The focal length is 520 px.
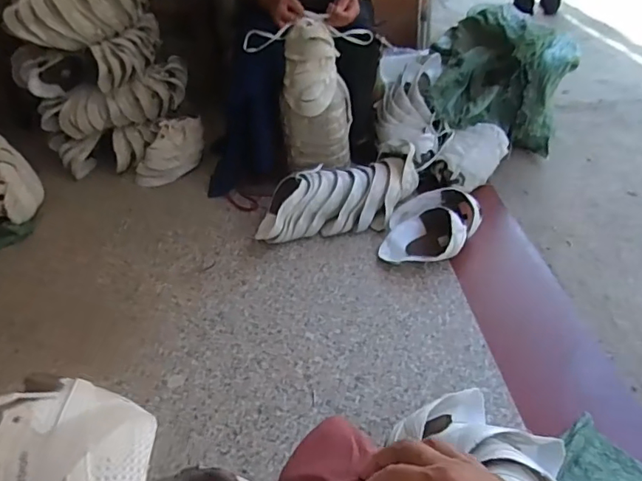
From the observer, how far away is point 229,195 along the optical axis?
153.8cm

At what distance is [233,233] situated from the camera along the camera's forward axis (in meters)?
1.407

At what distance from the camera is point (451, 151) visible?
148.9 centimetres

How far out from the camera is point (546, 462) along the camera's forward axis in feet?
2.798

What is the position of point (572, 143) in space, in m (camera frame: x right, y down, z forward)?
(0.893, -0.344, 1.837)

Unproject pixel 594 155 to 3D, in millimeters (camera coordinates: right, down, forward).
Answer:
(946, -295, 1794)

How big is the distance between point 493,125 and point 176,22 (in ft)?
5.225

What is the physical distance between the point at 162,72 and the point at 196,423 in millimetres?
1235

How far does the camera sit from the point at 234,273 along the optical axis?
128.3cm

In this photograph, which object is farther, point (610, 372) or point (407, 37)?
point (407, 37)

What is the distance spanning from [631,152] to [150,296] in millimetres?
1712

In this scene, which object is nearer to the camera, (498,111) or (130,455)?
(130,455)

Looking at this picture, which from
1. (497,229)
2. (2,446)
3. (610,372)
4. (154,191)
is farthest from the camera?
(154,191)

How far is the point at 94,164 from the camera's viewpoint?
1700 mm

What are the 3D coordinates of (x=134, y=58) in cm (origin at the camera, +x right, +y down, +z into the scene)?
(-59.8, -58.2, 165.8)

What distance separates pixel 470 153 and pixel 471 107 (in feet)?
0.726

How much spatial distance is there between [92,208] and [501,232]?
119.2 cm

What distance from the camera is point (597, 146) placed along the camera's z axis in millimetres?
1850

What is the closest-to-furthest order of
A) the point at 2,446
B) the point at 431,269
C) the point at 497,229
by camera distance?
the point at 2,446 → the point at 431,269 → the point at 497,229

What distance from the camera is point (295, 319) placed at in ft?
3.789

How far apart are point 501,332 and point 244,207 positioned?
775 mm

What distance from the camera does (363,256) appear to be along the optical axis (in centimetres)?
130.0

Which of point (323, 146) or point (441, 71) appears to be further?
point (441, 71)
